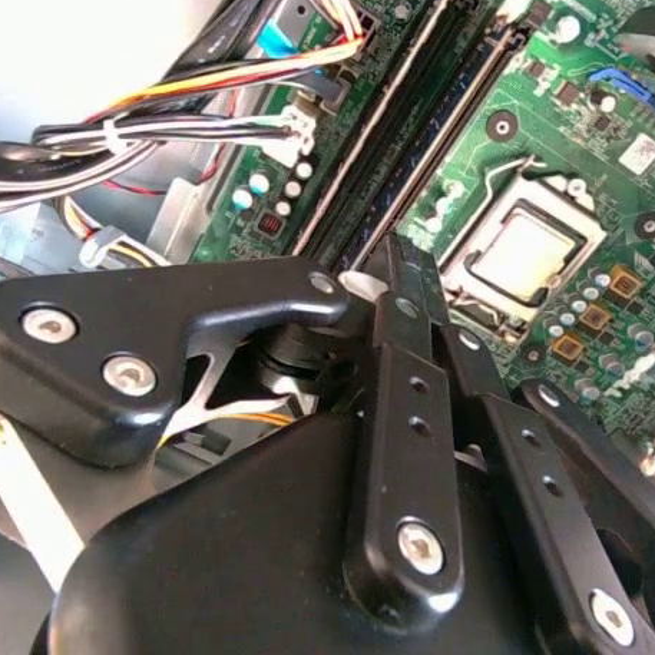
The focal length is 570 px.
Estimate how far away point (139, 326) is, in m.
0.082
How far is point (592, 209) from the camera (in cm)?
22.7
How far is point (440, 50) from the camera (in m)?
0.195
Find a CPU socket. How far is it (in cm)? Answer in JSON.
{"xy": [528, 240], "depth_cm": 23.1}
